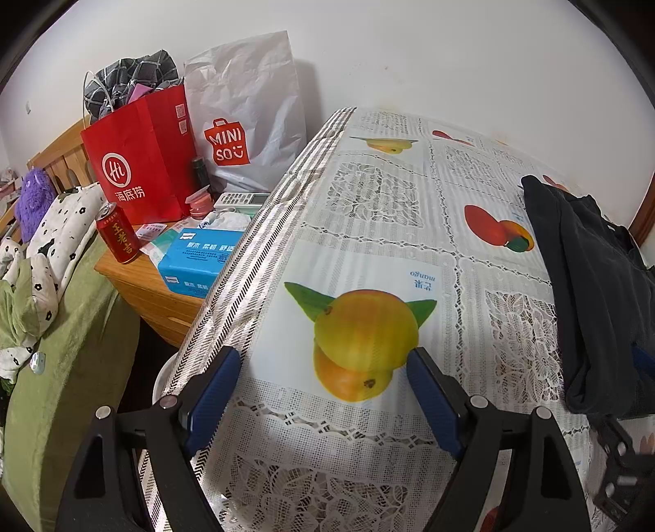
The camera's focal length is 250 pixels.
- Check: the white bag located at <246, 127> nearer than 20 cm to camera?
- No
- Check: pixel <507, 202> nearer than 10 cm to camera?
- No
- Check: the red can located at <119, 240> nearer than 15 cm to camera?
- No
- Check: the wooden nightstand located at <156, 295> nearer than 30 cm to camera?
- No
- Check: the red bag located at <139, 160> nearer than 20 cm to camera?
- No
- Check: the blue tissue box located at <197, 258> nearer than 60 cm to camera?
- Yes
